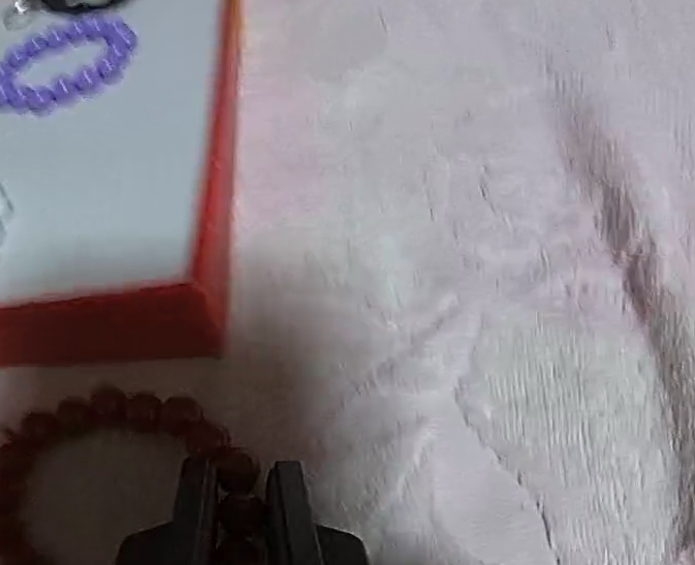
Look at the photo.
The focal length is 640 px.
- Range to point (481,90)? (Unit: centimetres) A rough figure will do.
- 22 centimetres
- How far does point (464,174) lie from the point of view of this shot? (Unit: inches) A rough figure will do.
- 8 inches
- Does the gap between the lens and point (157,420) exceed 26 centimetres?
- no
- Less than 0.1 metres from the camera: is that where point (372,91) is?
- no
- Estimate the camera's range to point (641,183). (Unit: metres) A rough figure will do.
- 0.19 metres
